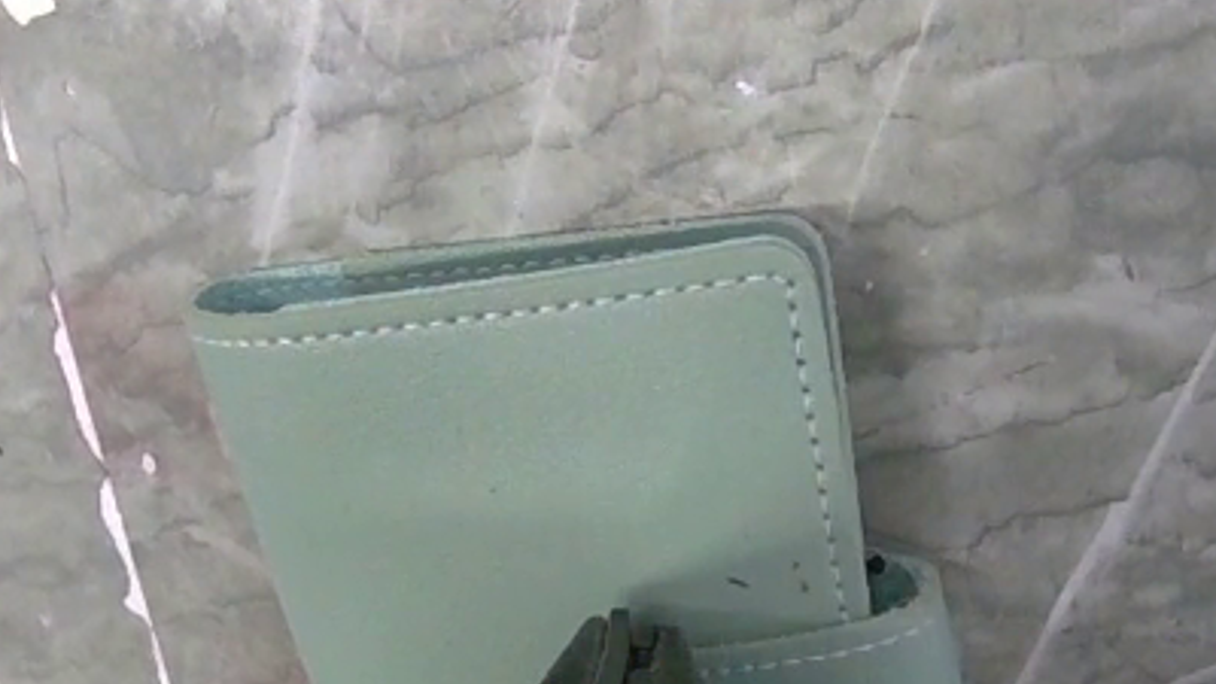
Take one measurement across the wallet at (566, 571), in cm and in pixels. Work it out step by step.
True size ≈ 7.1 cm
Opposite edges: (282, 607), (861, 534)
Size in the image = √((861 - 282)² + (607 - 534)²) = 584 px
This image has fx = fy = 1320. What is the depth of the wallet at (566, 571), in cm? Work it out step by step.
Distance = focal length × true size / size in the image = 1320 × 7.1 / 584 = 16.0 cm
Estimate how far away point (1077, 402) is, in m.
0.142
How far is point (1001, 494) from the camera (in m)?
0.149
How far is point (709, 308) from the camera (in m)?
0.139
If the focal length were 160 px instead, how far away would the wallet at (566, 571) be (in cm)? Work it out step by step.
Distance = focal length × true size / size in the image = 160 × 7.1 / 584 = 1.9 cm
